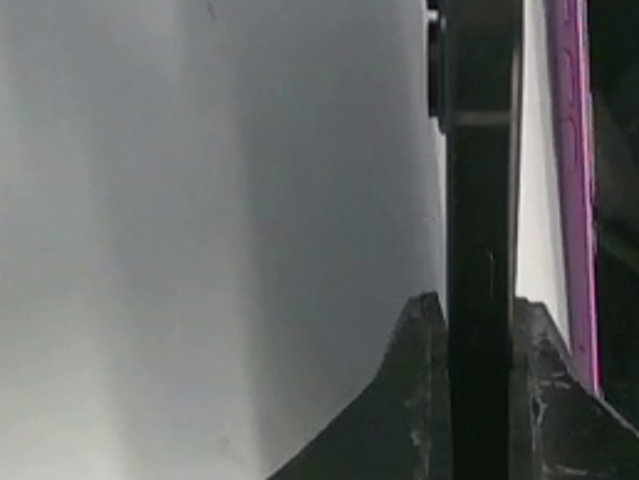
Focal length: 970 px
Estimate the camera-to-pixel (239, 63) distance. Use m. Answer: Around 0.158 metres.
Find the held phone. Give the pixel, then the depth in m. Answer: (481, 132), 0.097 metres
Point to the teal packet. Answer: This photo doesn't show any teal packet.
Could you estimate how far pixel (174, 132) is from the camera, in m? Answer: I'd estimate 0.158 metres.
